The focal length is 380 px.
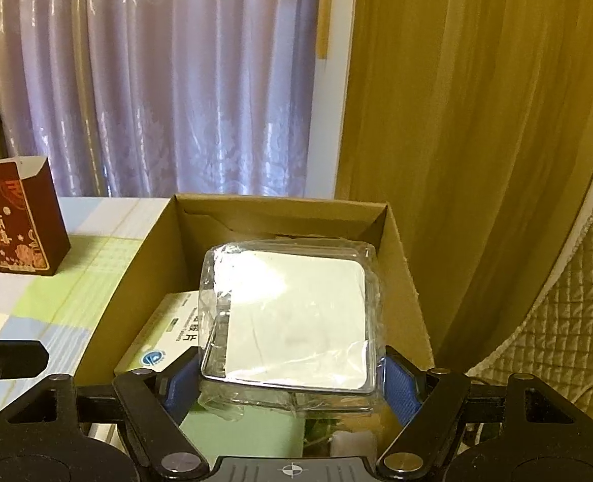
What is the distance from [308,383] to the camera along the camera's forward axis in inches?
4.66

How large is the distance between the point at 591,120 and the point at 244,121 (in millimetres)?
1142

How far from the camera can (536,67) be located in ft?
1.475

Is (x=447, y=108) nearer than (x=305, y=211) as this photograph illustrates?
No

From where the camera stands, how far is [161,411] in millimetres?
71

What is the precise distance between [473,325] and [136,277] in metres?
0.743

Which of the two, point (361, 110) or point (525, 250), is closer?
point (361, 110)

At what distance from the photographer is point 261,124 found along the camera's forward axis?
135.9 centimetres

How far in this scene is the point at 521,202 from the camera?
590 millimetres

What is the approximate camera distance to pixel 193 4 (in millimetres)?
1098

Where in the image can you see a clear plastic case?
[292, 316]

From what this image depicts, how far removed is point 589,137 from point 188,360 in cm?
71.5

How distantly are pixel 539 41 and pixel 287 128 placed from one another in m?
1.027

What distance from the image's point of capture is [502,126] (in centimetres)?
51.1

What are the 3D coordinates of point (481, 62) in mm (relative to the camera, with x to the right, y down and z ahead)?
(265, -261, 456)

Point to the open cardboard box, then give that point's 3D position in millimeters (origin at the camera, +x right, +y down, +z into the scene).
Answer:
(403, 276), at (81, 26, 278)

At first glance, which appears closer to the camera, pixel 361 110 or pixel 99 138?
pixel 361 110

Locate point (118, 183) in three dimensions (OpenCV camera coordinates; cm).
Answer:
(-74.7, -24.9, 146.1)

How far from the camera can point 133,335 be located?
10.22 inches
